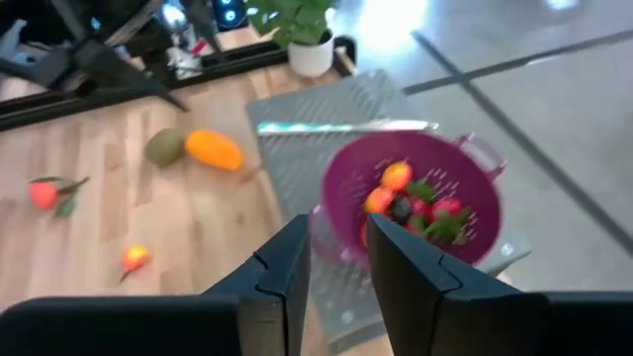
<question>What's the distance from my viewpoint to point [621, 207]?</question>
<answer>142.4 centimeters</answer>
<question>Let me know whether point [418, 70] is farther from the camera than 400 centimeters.</question>
<answer>No</answer>
<question>what is distance of point [45, 197] to the camera</question>
<answer>50.6 centimeters</answer>
<question>What's the z-distance of point [308, 329] from the camera?</question>
<answer>40.3 centimeters</answer>
